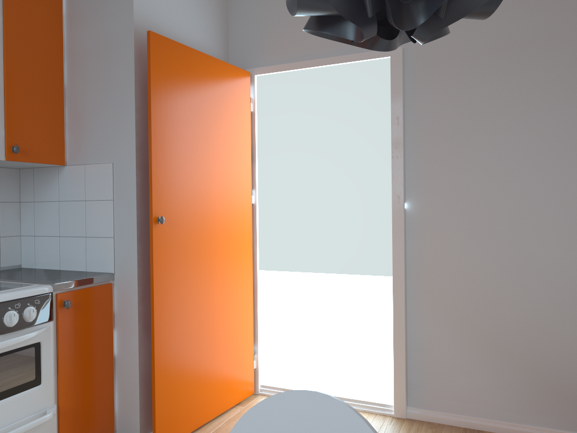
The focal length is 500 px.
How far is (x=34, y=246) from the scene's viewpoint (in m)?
2.73

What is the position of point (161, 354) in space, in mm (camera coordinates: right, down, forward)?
(-542, 696, 2416)

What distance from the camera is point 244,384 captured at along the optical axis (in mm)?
3046

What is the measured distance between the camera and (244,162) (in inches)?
120

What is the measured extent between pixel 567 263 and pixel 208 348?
1890mm

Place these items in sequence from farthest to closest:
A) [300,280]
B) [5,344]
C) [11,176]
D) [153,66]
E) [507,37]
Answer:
[300,280] → [11,176] → [507,37] → [153,66] → [5,344]

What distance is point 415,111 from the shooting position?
2755mm

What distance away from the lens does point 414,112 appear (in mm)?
2757

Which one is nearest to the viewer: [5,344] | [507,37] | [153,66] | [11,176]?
[5,344]

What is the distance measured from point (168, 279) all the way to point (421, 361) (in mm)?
1454

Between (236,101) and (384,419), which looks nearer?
(384,419)

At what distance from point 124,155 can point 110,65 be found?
461mm

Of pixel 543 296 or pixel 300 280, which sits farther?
pixel 300 280

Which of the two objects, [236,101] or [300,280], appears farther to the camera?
[300,280]

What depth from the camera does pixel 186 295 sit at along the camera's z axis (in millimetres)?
2577

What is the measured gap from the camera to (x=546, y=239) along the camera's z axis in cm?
249

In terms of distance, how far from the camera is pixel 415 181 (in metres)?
2.76

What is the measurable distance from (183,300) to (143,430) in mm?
655

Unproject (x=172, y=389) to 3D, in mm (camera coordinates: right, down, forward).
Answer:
(-501, 887, 2483)

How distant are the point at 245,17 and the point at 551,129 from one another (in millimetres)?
1912

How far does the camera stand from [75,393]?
2.26 m

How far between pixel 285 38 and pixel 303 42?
0.12 meters

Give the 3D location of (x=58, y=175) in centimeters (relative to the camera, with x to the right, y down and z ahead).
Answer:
(-114, -19, 265)
